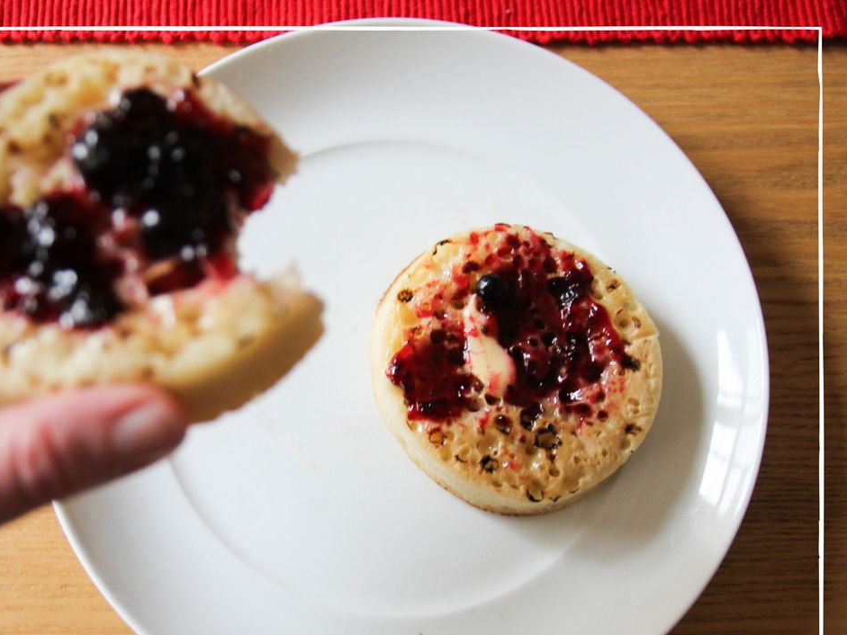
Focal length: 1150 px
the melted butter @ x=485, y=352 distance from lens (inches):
15.2
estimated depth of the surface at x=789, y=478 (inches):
15.9
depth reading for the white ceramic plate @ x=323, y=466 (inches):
16.1
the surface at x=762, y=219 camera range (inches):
16.3
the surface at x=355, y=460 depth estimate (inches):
16.2
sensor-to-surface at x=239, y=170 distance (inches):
11.1
